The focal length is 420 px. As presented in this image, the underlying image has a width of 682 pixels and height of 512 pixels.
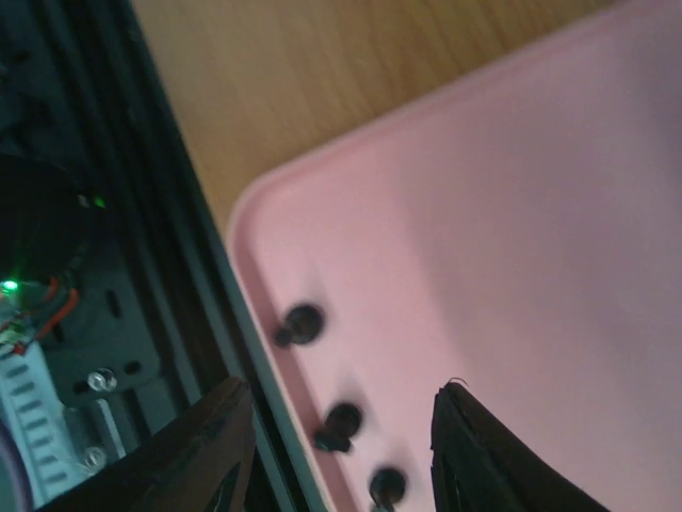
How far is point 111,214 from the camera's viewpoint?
0.22 m

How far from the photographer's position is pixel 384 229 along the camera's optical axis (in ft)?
0.63

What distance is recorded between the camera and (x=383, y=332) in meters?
0.19

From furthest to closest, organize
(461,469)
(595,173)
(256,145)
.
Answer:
1. (256,145)
2. (595,173)
3. (461,469)

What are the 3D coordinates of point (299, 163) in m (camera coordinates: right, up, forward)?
(-0.019, 0.041, 0.187)

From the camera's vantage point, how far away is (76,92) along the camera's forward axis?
0.743ft

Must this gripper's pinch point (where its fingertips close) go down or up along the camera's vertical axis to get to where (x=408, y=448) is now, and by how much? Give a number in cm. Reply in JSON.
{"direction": "down", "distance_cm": 5.6}

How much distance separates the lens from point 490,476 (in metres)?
0.06

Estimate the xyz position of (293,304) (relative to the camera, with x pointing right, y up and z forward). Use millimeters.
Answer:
(-23, -24, 202)

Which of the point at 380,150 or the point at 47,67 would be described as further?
the point at 47,67

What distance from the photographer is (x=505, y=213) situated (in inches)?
7.14

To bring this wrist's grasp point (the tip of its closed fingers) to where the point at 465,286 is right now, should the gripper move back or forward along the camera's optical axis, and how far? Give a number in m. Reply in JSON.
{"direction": "forward", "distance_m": 0.091}

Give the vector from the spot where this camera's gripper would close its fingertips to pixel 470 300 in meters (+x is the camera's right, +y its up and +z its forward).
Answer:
(0.056, 0.014, 0.090)

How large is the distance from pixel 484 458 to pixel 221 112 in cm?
19.6

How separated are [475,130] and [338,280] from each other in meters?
0.09

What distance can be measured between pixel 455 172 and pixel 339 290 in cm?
7.5

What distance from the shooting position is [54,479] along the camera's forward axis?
0.24 meters

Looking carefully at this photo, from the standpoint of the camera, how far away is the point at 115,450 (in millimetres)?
230

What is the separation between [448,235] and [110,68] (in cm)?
21.1

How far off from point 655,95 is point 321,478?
0.711 ft

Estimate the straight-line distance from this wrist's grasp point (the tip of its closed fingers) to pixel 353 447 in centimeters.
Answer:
11.9

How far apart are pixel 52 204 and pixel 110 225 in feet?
0.09

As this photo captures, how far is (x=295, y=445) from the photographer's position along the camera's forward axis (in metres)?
0.21

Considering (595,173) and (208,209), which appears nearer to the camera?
(595,173)

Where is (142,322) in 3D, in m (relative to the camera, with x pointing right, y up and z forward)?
(-0.103, -0.035, 0.214)

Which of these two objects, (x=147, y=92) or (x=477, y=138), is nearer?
(x=477, y=138)

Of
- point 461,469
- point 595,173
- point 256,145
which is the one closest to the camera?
point 461,469
